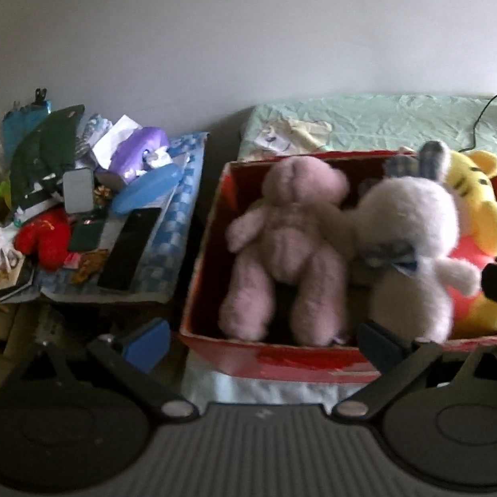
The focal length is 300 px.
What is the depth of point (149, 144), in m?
0.551
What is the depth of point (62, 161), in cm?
47.0
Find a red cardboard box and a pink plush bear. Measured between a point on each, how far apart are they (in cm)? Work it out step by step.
Red cardboard box: pixel (297, 362), depth ≈ 18.7 cm
Pink plush bear: pixel (289, 244), depth ≈ 20.5 cm
Difference across the image ≈ 7.8 cm
Depth difference = 20.5 - 18.7 = 1.8 cm
Total distance = sqrt(difference across the image^2 + depth difference^2) = sqrt(7.8^2 + 1.8^2) = 8.0 cm
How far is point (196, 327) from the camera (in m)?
0.216
